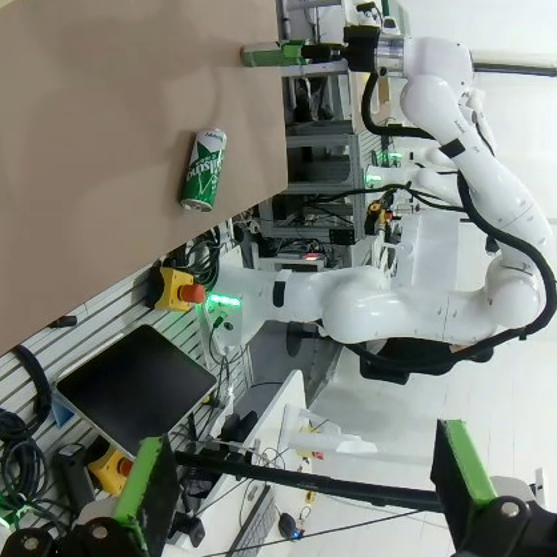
**Question:** the can at x=205, y=169 how wide
I need it in inches.
**Answer:** 2.3 inches

**Question:** What is the distance between the camera and the can at x=205, y=169 (inches)?
**Answer:** 28.8 inches

